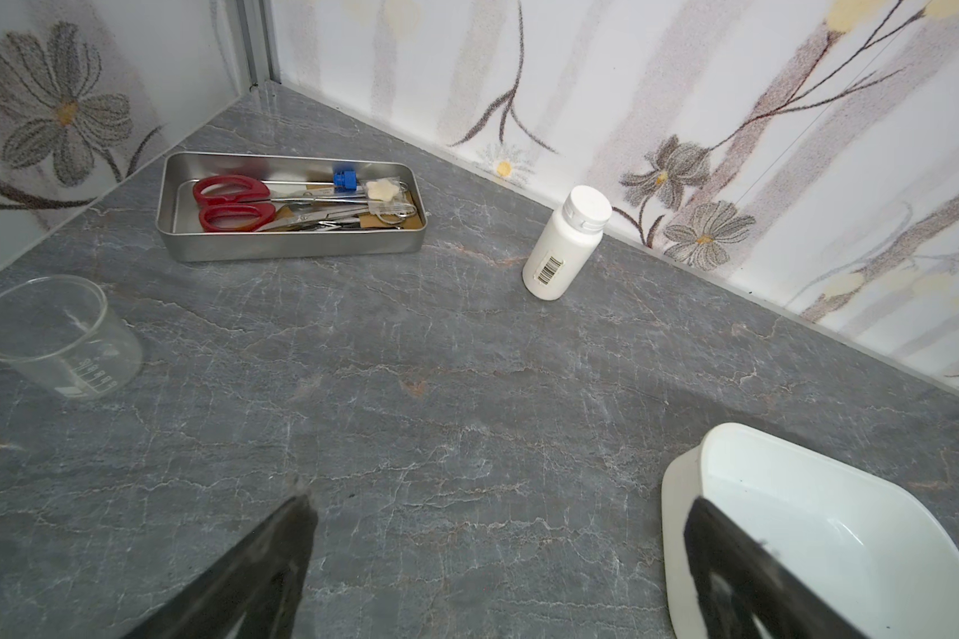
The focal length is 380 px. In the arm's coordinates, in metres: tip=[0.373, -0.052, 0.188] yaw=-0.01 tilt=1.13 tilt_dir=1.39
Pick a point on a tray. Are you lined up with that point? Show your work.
Tray: pixel (291, 249)
Where the gripper would land if it went straight down: (394, 560)
Error right in the picture ≈ -0.115 m
Error up in the picture ≈ 0.202 m
Picture right, in the arm's axes = (cos(yaw), sin(yaw)) = (cos(-0.01), sin(-0.01)) = (1.000, -0.010)
Picture up, in the arm's axes = (-sin(yaw), cos(yaw)) = (0.010, 1.000)
Move = error right · picture right + error up · picture up = -0.115 · (1.000, -0.010) + 0.202 · (0.010, 1.000) = (-0.113, 0.203) m
Goal = tip + move = (0.373, -0.052) + (-0.113, 0.203) = (0.260, 0.151) m
Length of the move = √((-0.113)² + 0.203²) = 0.232 m
Lined up (within 0.02 m)? 0.232 ≥ 0.02, so no
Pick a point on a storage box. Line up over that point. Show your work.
Storage box: pixel (791, 491)
Where the gripper would land if it went straight down: (394, 560)
Error right in the picture ≈ 0.349 m
Error up in the picture ≈ 0.052 m
Picture right, in the arm's axes = (cos(yaw), sin(yaw)) = (cos(-0.01), sin(-0.01)) = (1.000, -0.010)
Picture up, in the arm's axes = (-sin(yaw), cos(yaw)) = (0.010, 1.000)
Move = error right · picture right + error up · picture up = 0.349 · (1.000, -0.010) + 0.052 · (0.010, 1.000) = (0.350, 0.049) m
Goal = tip + move = (0.373, -0.052) + (0.350, 0.049) = (0.723, -0.003) m
Length of the move = √(0.350² + 0.049²) = 0.353 m
Lined up before the move (within 0.02 m)? 0.353 ≥ 0.02, so no
